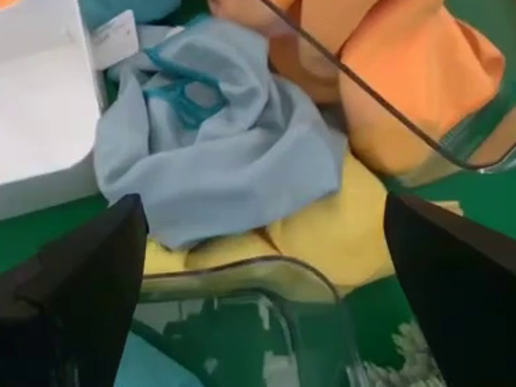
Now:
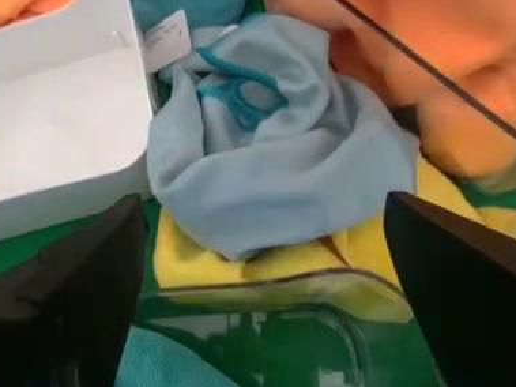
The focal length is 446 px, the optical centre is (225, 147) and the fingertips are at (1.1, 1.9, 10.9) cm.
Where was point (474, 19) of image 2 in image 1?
[394, 35]
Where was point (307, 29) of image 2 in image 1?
[248, 34]
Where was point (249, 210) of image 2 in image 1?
[192, 204]
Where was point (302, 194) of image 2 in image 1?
[241, 188]
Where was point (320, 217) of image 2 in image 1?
[257, 209]
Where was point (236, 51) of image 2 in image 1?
[181, 52]
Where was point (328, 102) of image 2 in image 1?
[266, 104]
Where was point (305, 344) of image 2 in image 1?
[244, 326]
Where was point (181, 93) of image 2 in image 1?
[128, 92]
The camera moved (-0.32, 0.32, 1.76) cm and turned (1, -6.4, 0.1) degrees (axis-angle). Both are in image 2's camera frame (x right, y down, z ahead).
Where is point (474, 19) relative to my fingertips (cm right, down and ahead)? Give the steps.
In image 1: (394, 35)
Lens distortion: small, but the parallax is too slight for a reliable depth
Depth ≈ 22.0 cm
Right of the camera = (x - centre x) * depth / focal length = (474 - 225) * 22.0 / 446 = 12.3 cm
Down from the camera = (y - centre y) * depth / focal length = (19 - 147) * 22.0 / 446 = -6.3 cm
Offset = (right, down, depth) - fingertips = (12.3, -6.3, 22.0) - (1.1, 1.9, 10.9) = (11.2, -8.2, 11.1) cm
Is that point where the fingertips would close? no
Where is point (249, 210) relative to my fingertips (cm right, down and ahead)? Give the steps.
In image 1: (192, 204)
Lens distortion: small
Without the rotation = (192, 204) rotated by (-1, 6.4, -0.1) degrees = (242, 212)
Disparity in x = 242 - 249 = -7 px, too small to triangulate
Depth ≈ 19.8 cm
Right of the camera = (x - centre x) * depth / focal length = (249 - 225) * 19.8 / 446 = 1.1 cm
Down from the camera = (y - centre y) * depth / focal length = (210 - 147) * 19.8 / 446 = 2.8 cm
Offset = (right, down, depth) - fingertips = (1.1, 2.8, 19.8) - (1.1, 1.9, 10.9) = (0.0, 0.9, 8.9) cm
Is that point where the fingertips would close? no
